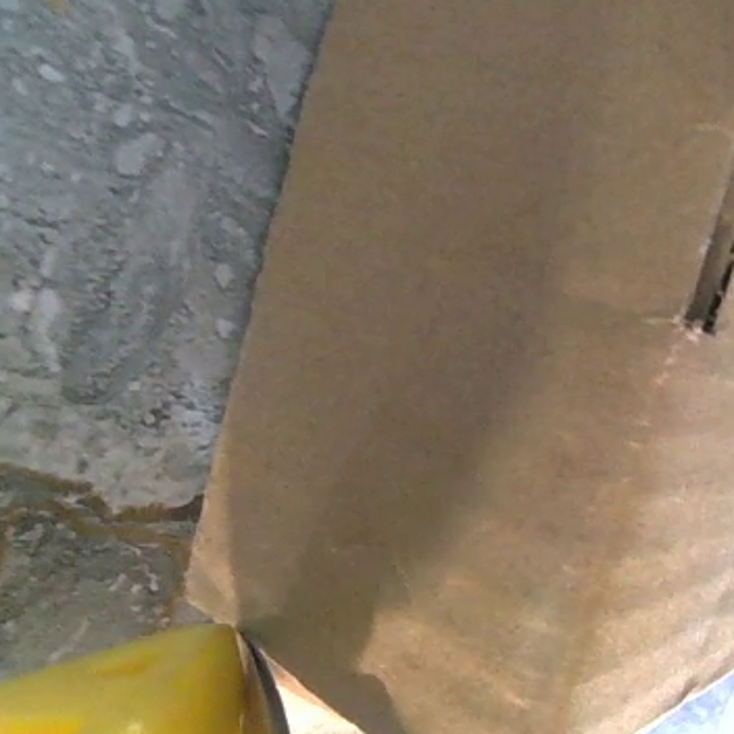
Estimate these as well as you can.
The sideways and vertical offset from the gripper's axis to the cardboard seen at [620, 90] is 0.4in right and 2.4in up.
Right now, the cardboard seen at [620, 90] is 2.5in from the gripper tips.
